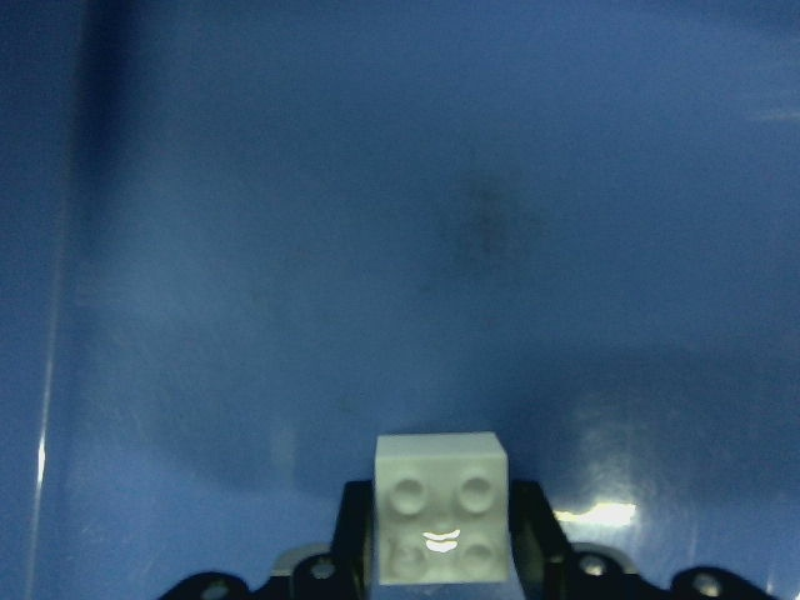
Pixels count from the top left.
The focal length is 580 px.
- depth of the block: 0.140 m
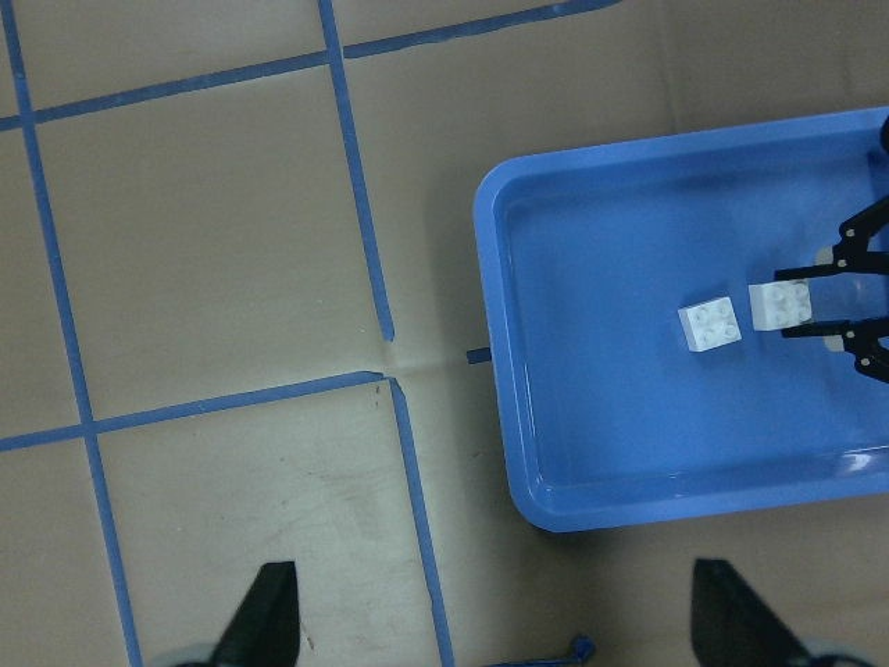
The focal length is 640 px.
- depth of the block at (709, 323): 0.457 m
